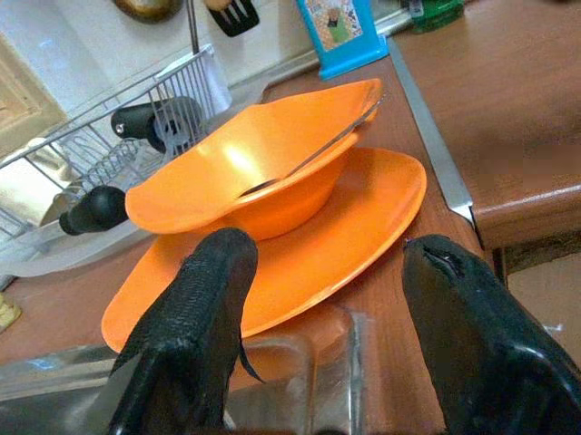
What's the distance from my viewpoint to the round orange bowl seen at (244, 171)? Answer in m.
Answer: 0.332 m.
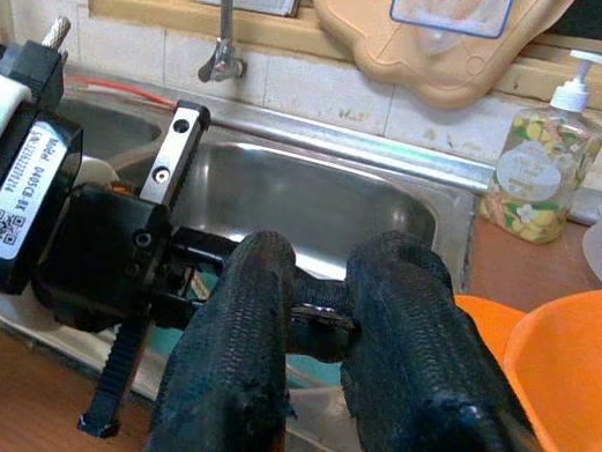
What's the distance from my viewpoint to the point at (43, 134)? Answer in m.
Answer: 0.113 m.
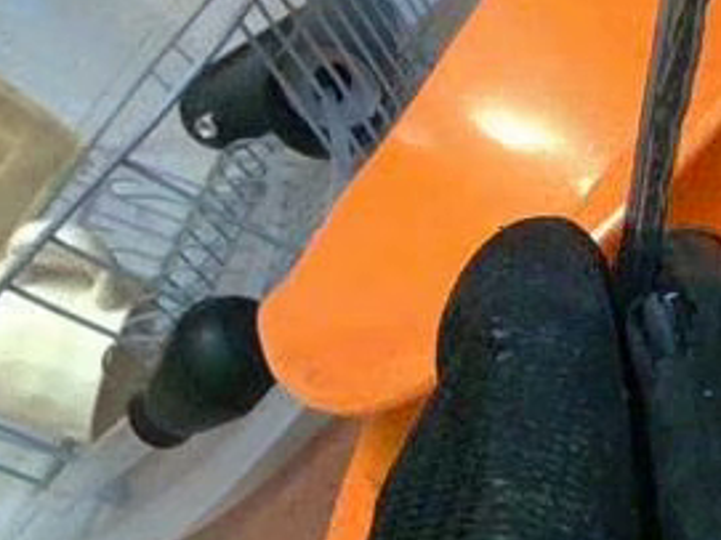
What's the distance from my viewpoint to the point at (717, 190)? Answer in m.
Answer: 0.201 m.
